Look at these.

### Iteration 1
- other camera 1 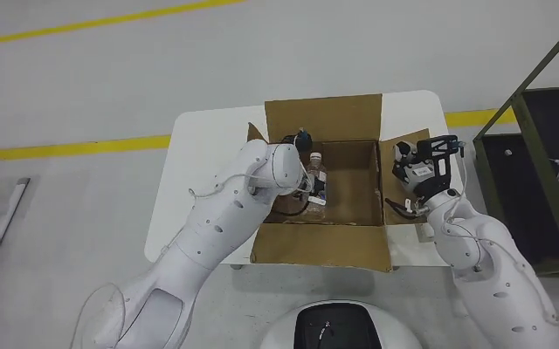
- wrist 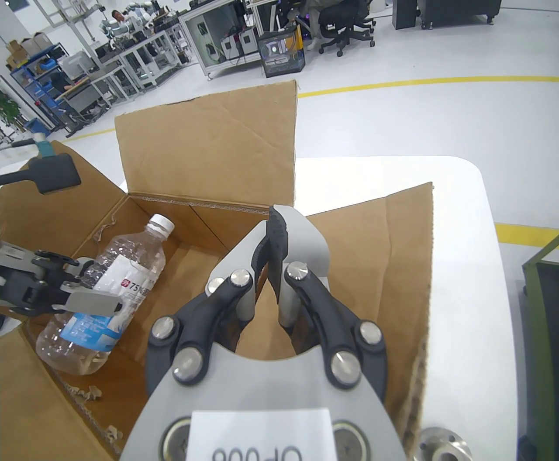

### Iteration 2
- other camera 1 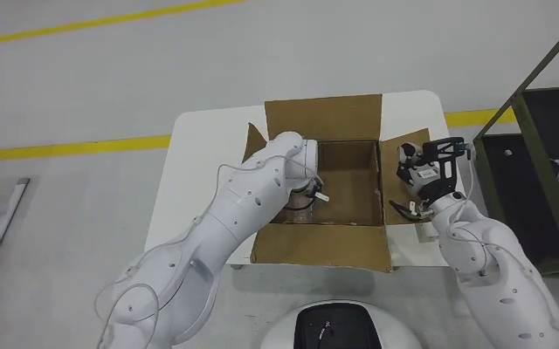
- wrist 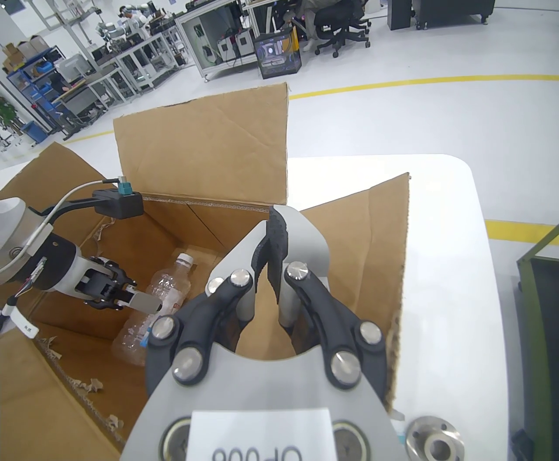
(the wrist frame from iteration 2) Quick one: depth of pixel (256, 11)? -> 7.8 feet
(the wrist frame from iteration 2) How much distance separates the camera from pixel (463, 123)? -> 4.0 feet
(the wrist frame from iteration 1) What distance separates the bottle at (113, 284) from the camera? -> 0.7 feet
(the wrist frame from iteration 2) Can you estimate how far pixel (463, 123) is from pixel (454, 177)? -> 4.6 feet
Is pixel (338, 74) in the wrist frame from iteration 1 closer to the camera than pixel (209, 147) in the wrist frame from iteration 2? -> no
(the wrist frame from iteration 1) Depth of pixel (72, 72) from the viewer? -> 12.9 feet
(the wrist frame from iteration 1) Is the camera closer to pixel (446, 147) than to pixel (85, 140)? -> yes
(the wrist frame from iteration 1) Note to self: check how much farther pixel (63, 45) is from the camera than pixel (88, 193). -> 12.2 feet
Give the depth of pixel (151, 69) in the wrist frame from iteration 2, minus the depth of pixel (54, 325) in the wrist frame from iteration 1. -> 12.8 feet
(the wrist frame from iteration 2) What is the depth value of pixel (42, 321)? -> 0.9 feet
